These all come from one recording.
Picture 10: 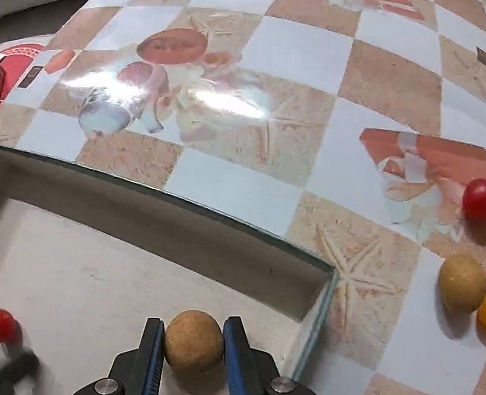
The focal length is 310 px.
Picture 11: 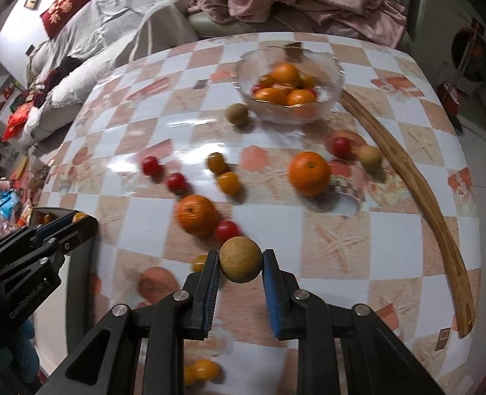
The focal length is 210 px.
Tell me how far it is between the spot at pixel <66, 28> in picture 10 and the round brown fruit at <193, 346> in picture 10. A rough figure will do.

30 centimetres

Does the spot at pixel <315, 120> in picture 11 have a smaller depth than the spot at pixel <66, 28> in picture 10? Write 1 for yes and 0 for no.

1

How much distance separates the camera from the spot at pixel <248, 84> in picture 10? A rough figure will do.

17 centimetres

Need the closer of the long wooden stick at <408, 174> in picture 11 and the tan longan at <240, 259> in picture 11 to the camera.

The tan longan

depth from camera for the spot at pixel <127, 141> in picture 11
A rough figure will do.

26 centimetres

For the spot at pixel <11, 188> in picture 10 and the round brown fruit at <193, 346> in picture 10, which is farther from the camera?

The spot at pixel <11, 188> in picture 10

